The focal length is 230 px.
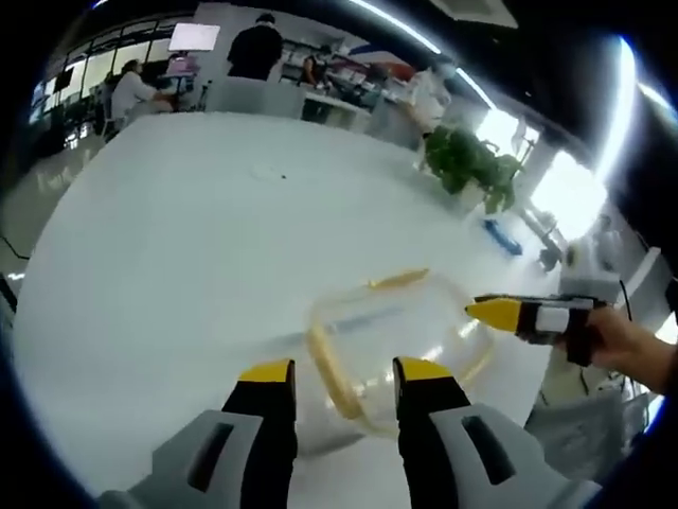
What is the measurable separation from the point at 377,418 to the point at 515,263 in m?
0.677

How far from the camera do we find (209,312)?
0.178 m

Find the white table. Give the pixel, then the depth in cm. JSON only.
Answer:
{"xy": [192, 244], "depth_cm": 22.1}

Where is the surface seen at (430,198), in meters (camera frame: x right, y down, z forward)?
(0.263, -0.174, 0.644)

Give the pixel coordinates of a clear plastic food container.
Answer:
(396, 345)

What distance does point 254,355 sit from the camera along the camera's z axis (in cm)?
16.9

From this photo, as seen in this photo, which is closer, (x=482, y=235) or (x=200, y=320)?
(x=200, y=320)

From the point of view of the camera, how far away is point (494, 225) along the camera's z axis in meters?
0.672

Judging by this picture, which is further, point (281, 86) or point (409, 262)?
point (281, 86)

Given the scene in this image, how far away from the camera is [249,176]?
36.7cm

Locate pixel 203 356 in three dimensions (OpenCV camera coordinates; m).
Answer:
(-0.119, 0.086, 0.148)

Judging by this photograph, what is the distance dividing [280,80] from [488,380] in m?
4.944

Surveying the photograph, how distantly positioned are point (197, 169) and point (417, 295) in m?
0.438

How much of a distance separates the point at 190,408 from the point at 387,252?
1.059 feet

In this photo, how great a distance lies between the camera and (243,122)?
2.029 feet

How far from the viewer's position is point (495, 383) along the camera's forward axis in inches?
8.69

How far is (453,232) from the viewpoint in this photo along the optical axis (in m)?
0.518

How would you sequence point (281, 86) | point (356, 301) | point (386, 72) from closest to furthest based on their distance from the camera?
point (356, 301), point (281, 86), point (386, 72)

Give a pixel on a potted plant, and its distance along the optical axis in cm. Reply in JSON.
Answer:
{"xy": [471, 170], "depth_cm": 56.6}

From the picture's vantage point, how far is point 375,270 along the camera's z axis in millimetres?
304
